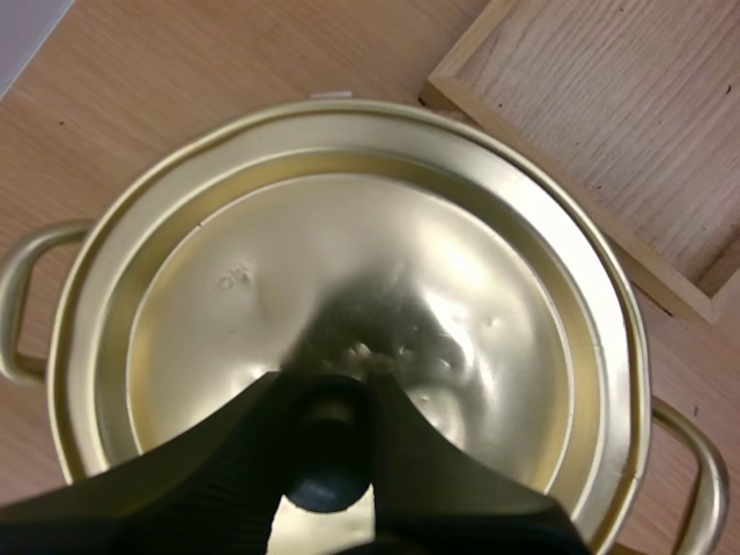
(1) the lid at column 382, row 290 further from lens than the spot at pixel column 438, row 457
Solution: yes
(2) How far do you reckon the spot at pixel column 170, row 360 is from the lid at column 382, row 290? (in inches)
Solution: Best guess: 2.6 in.
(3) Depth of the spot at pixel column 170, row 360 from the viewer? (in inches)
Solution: About 5.3 in.
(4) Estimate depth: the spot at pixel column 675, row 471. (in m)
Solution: Looks like 0.221 m.
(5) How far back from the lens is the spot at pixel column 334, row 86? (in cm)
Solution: Around 20.5 cm.
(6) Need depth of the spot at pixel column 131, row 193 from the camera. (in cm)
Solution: Depth: 12.4 cm.
